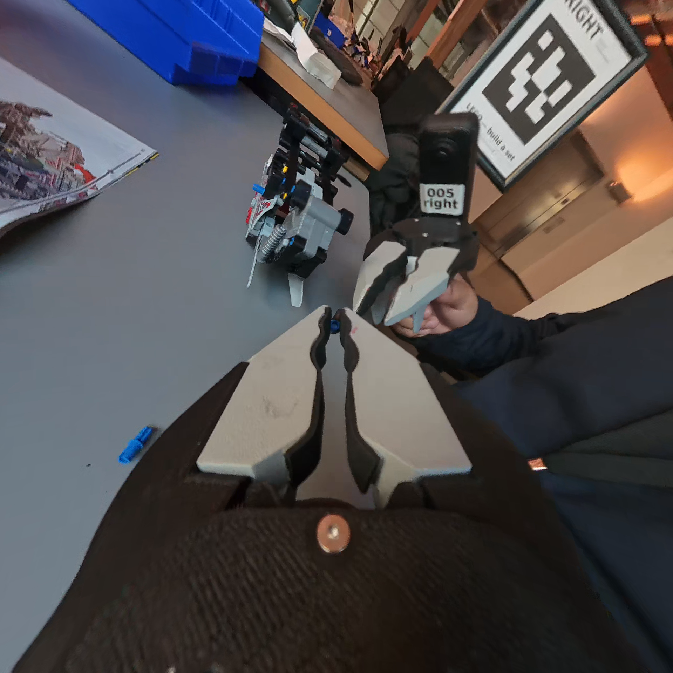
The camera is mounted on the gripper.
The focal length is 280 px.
Query: Do you think the point at (x=644, y=470) or the point at (x=239, y=434) is closer to the camera?
Result: the point at (x=239, y=434)
Query: Do you think the point at (x=337, y=111) or the point at (x=603, y=337) is closer to the camera?
Result: the point at (x=603, y=337)
Query: Do you think the point at (x=24, y=61) or the point at (x=381, y=68) is closer to the camera?
Result: the point at (x=24, y=61)
Query: Report the depth value at the point at (x=379, y=68).
Result: around 3248 mm
Query: Distance of the point at (x=644, y=470) relative to the point at (x=239, y=434)?
Result: around 246 mm
